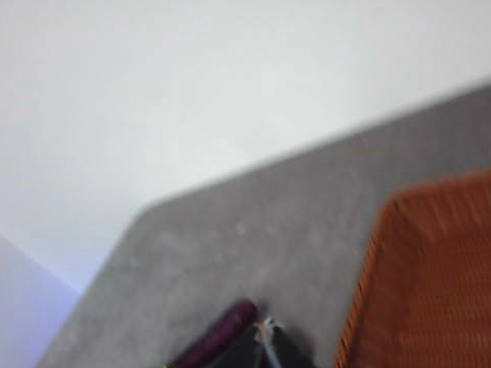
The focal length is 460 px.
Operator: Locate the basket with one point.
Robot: (478,309)
